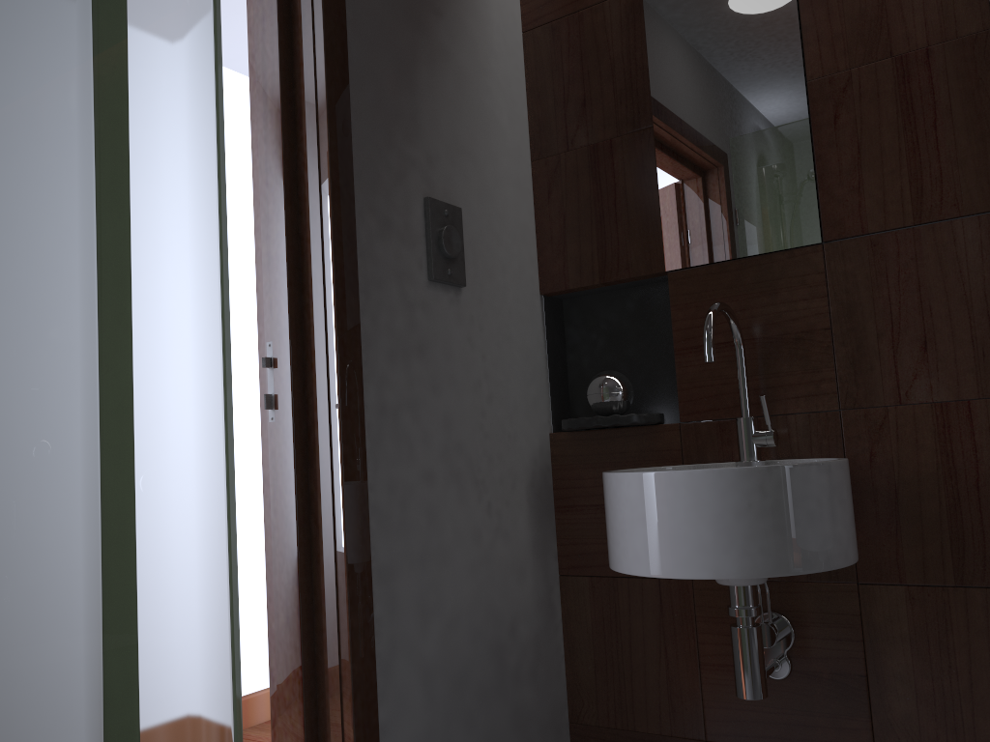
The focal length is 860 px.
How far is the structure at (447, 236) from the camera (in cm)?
168.2
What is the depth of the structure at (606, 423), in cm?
185.9
